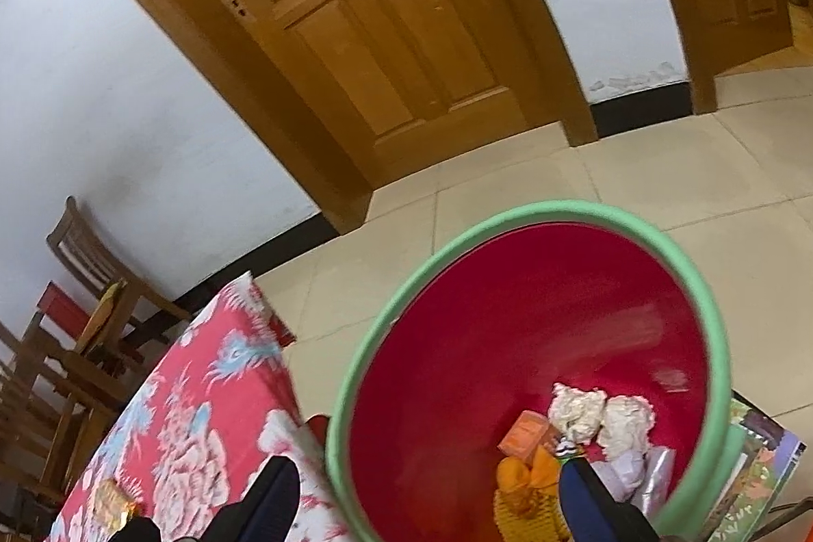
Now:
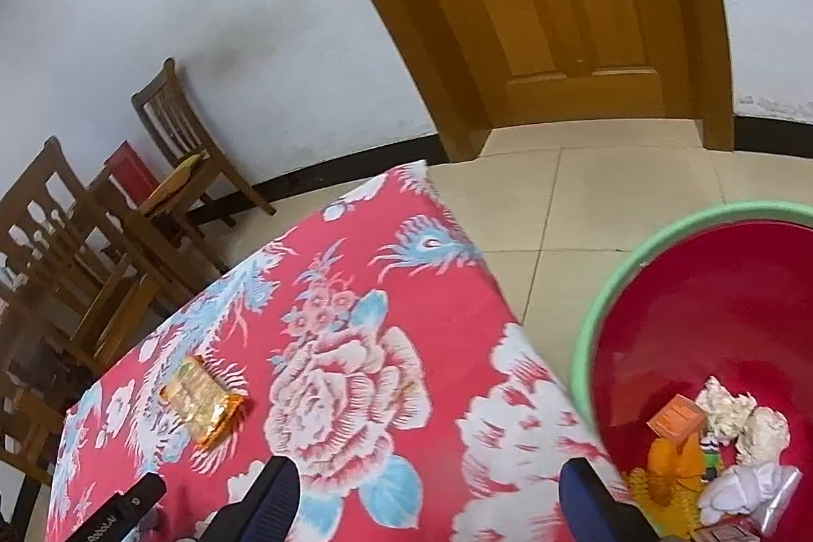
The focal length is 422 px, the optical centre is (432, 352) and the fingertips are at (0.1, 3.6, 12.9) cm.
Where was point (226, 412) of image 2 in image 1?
[128, 516]
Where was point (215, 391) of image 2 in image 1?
[120, 502]
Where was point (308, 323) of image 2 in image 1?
[171, 437]
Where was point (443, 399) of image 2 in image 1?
[234, 479]
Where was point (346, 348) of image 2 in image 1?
[189, 453]
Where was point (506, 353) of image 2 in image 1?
[266, 436]
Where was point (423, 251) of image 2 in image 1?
[231, 362]
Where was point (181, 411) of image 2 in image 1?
[105, 522]
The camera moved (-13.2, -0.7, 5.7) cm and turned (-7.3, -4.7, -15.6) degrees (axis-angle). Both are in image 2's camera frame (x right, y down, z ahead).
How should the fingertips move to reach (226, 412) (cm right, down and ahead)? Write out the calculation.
Match in image 1: (128, 516)
Lens distortion: too large to triangulate
Depth by eye: about 25.9 cm
Right of the camera: about -13.9 cm
Down from the camera: about 4.1 cm
From the fingertips = (right, down, depth) - fingertips = (-13.9, 4.1, 25.9) - (0.1, 3.6, 12.9) = (-14.0, 0.5, 13.0) cm
Between the fingers? no
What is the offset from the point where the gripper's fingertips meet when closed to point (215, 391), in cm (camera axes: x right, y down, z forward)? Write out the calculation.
Match in image 1: (120, 502)
Lens distortion: too large to triangulate
Depth by eye: about 26.9 cm
Right of the camera: about -15.3 cm
Down from the camera: about 2.8 cm
From the fingertips = (right, down, depth) - fingertips = (-15.3, 2.8, 26.9) - (0.1, 3.6, 12.9) = (-15.4, -0.8, 14.0) cm
Between the fingers? no
